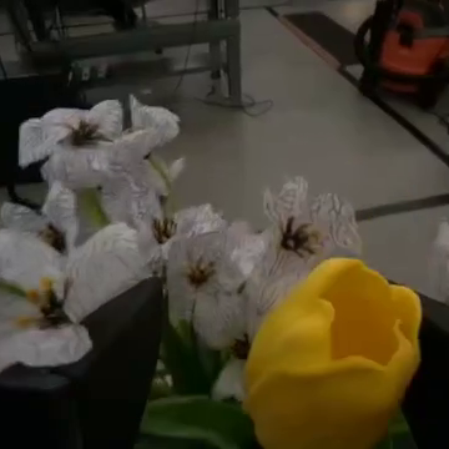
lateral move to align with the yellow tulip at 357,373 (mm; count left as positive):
-11
